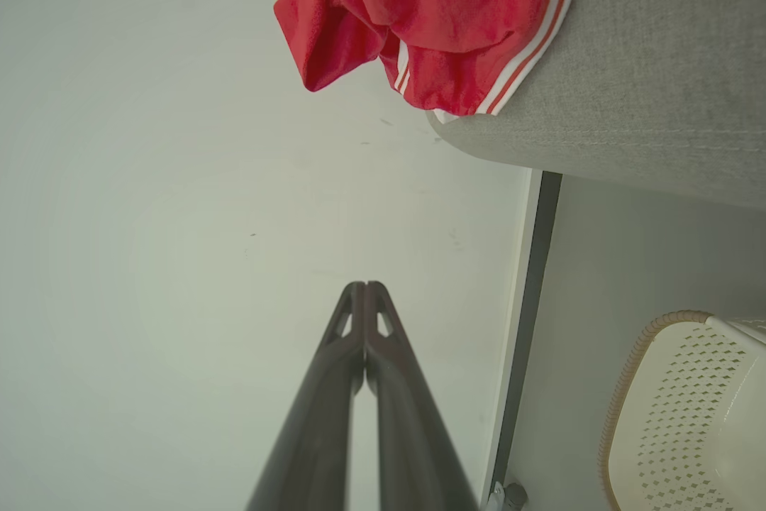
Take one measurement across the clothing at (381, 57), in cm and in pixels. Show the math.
Real span ≈ 15.7 cm
Endpoints: (294, 57), (539, 57)
Span in pixels = 539 - 294 = 245 px
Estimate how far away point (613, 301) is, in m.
0.59
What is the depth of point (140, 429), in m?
0.78
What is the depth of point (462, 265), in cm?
71.5
